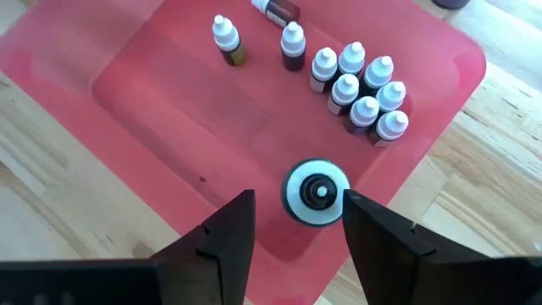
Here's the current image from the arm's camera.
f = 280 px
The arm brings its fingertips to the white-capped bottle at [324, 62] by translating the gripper 2.2 centimetres right, 4.8 centimetres up and 9.8 centimetres forward.
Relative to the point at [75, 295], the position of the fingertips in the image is higher.
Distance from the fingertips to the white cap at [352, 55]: 11.9 centimetres.
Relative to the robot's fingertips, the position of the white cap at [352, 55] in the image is higher.
